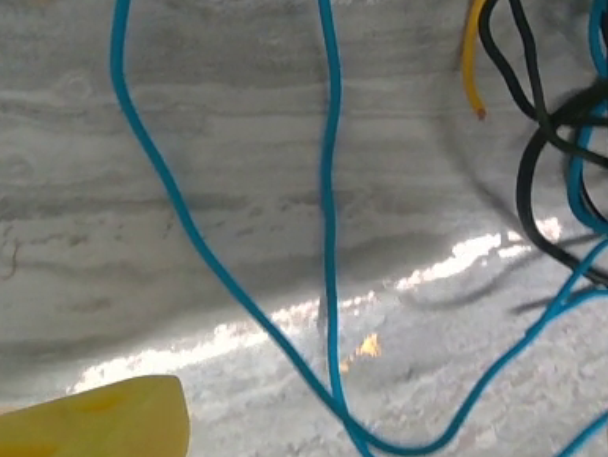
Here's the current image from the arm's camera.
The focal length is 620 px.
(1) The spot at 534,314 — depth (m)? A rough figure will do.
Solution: About 0.13 metres
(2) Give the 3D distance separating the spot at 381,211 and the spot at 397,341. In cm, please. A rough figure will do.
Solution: About 3 centimetres
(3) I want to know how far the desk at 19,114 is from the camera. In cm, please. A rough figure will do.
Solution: About 10 centimetres
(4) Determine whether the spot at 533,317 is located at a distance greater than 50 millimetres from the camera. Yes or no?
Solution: Yes
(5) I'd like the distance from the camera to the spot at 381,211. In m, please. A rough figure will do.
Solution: About 0.12 metres
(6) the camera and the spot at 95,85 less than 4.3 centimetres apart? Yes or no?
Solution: No
